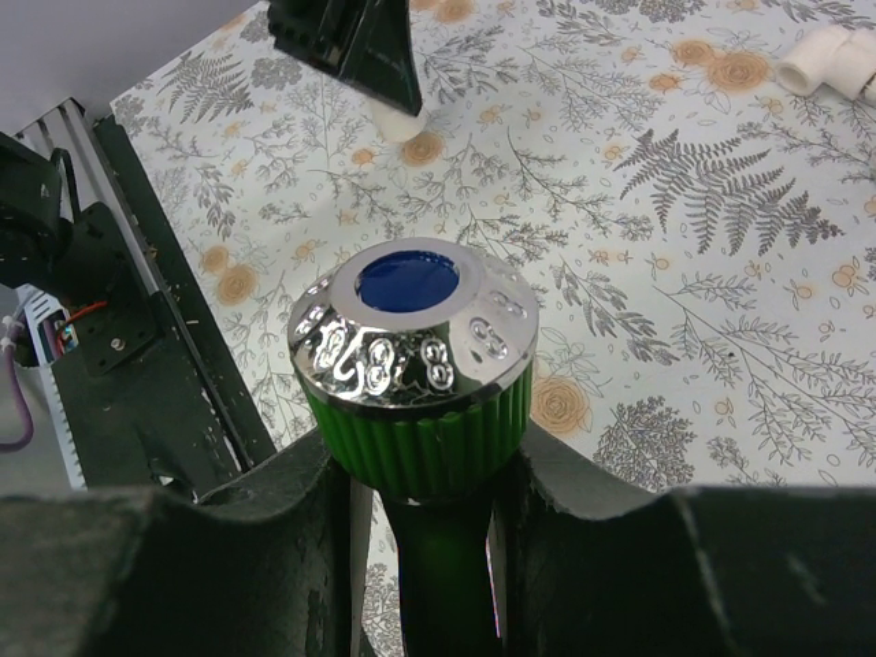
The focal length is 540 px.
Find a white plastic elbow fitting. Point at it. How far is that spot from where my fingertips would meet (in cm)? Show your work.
Where the fingertips would meet: at (428, 393), depth ≈ 14.9 cm
White plastic elbow fitting: at (397, 126), depth ≈ 42.0 cm
Ahead = object depth - fingertip depth = 42.0 - 14.9 = 27.1 cm
Right of the fingertips ≈ -2.8 cm
Down from the fingertips ≈ -17.8 cm
Total distance = √(ahead² + right² + down²) = √(27.1² + (-2.8)² + (-17.8)²) = 32.5 cm
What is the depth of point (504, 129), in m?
0.462
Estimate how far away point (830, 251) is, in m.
0.350
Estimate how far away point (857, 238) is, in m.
0.349
